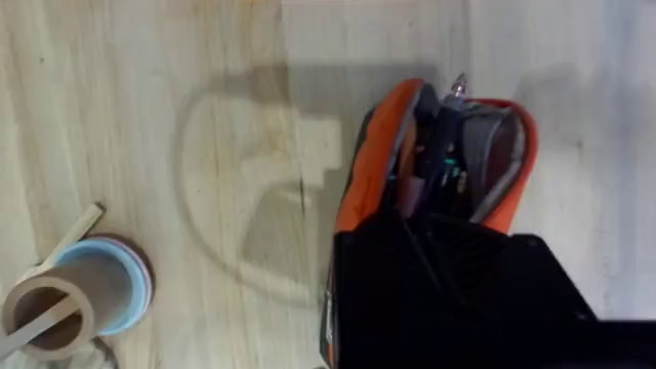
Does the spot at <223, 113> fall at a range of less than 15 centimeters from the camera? No
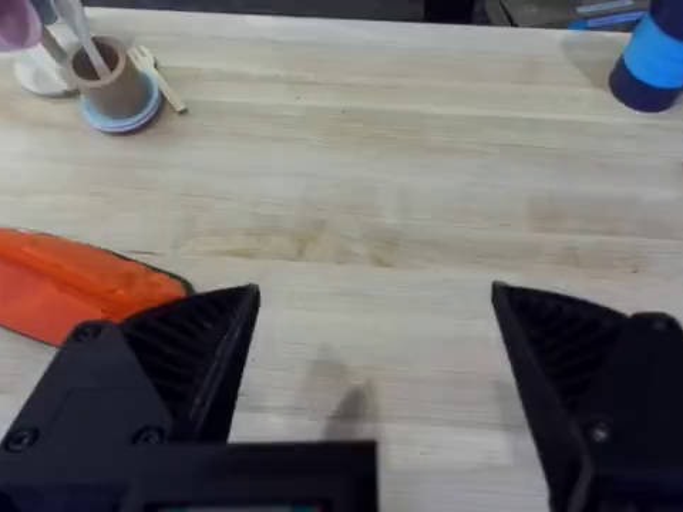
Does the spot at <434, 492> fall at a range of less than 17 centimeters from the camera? No
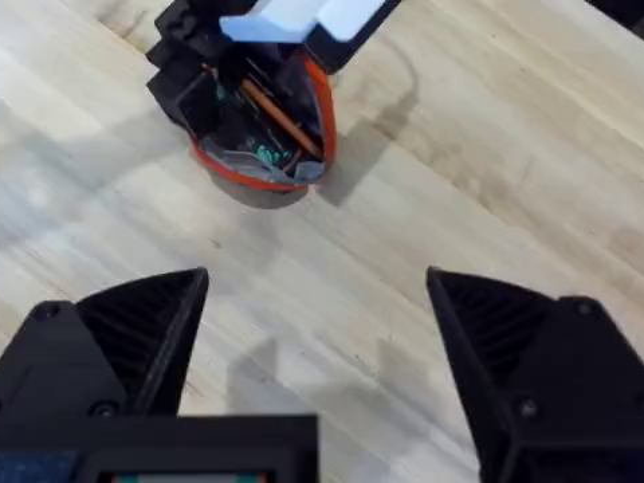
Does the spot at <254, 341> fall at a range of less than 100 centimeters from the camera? Yes
